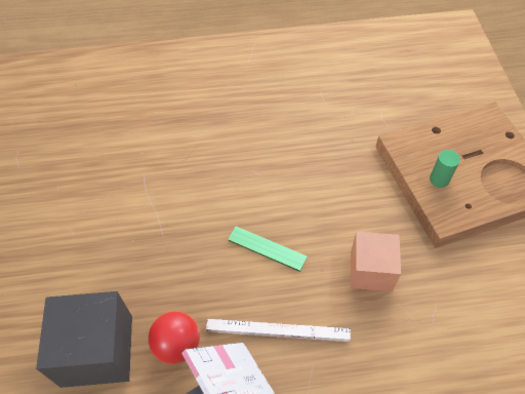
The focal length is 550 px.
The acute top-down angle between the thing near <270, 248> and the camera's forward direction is 63 degrees.
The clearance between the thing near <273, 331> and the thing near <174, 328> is 1.0cm.
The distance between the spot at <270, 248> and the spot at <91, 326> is 17.7cm.
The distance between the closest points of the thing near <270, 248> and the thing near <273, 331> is 5.4cm.
